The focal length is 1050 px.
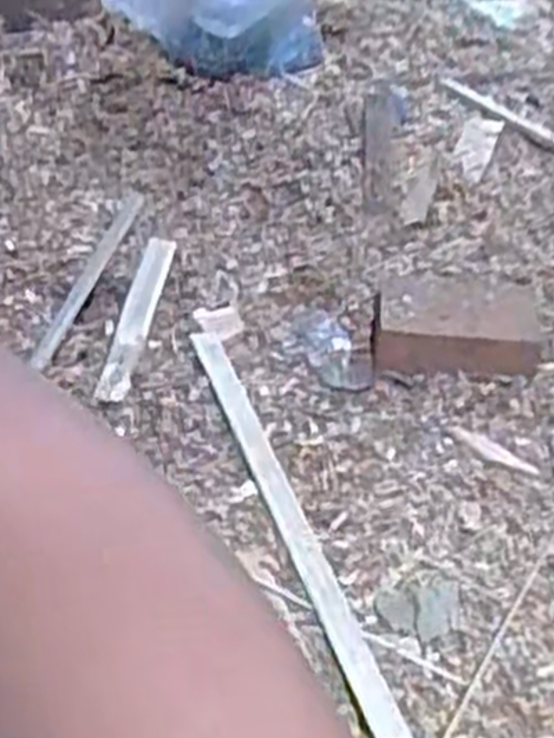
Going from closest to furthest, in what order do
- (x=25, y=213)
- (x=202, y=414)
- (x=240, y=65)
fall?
(x=202, y=414), (x=25, y=213), (x=240, y=65)

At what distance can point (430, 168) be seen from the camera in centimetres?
92.4

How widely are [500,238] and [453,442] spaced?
8.50 inches

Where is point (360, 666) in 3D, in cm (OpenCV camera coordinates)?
(4.6, 16.6, 58.4)

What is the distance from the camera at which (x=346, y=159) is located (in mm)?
913

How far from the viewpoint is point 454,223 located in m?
0.893

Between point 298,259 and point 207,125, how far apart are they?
154mm

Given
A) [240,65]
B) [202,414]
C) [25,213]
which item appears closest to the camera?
[202,414]

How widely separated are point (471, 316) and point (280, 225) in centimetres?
18.7

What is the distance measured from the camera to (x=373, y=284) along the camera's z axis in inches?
33.51

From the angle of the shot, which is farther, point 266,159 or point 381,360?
point 266,159

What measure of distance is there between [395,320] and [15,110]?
1.230 feet

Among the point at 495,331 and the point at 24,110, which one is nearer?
the point at 495,331

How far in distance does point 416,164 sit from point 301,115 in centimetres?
10.8

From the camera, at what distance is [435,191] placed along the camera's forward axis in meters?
0.910

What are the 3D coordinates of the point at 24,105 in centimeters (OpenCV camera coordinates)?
(-21.5, -22.3, 88.6)

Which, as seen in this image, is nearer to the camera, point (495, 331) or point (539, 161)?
point (495, 331)

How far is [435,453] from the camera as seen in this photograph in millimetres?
727

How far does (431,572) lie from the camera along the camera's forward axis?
0.661 metres

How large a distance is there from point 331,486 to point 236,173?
1.037ft

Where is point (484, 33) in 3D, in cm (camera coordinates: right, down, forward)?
(19.3, -31.9, 107.1)

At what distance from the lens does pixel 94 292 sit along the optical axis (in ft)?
2.588

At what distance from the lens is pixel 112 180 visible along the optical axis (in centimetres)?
86.0
